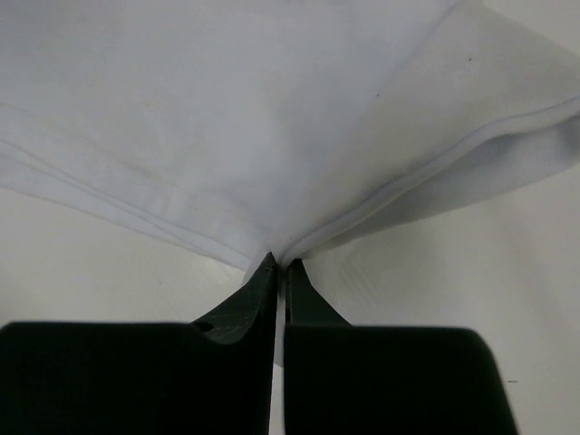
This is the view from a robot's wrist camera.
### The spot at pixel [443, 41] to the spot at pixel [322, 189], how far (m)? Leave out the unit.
0.098

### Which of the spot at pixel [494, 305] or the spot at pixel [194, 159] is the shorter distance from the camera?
spot at pixel [194, 159]

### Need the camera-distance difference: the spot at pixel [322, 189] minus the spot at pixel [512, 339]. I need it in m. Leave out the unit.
-0.040

